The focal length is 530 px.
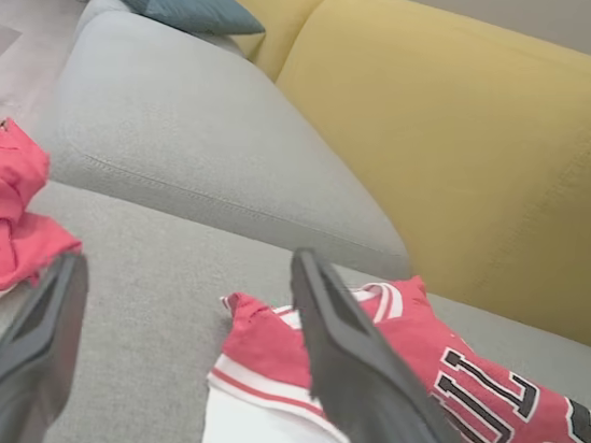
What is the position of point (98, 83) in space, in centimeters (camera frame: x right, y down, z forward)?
(-30.4, -21.7, 77.8)

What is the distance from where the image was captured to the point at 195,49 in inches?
52.38

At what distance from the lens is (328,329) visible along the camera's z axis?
8.3cm

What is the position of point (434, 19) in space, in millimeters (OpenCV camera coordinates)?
(268, -400, 1112)

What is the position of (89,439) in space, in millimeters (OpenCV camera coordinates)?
(-93, 100, 226)

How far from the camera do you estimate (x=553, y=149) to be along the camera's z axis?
74.1 centimetres

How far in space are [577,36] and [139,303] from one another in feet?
3.786

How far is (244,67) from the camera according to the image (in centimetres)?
146.7

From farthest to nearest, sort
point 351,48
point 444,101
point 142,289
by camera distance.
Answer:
point 351,48 > point 444,101 > point 142,289

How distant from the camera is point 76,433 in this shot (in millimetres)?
224

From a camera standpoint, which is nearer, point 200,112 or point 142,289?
point 142,289

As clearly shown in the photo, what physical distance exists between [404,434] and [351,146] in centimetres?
109.3

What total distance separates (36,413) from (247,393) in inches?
9.26

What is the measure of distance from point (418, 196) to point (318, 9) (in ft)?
2.914

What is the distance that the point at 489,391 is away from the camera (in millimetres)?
343

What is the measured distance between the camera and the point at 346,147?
116.5cm

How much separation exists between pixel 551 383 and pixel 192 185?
41.9cm

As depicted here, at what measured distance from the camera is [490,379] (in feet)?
1.144

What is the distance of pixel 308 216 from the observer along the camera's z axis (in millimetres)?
723

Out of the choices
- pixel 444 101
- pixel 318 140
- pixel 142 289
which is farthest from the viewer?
pixel 318 140

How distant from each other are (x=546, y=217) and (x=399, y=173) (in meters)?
0.278

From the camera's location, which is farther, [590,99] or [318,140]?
[318,140]

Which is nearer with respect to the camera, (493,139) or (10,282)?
(10,282)
